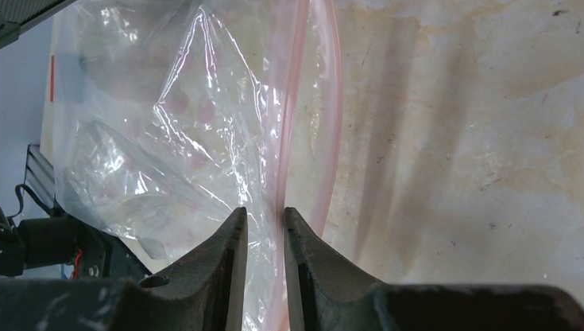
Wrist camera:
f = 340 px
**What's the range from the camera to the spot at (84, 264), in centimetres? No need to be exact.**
42 centimetres

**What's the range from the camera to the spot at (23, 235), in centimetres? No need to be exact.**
39 centimetres

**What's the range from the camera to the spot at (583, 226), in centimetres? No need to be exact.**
14 centimetres

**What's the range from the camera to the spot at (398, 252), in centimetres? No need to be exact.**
18 centimetres

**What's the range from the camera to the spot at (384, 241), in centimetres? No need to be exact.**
19 centimetres

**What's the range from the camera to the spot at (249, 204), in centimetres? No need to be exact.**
24 centimetres

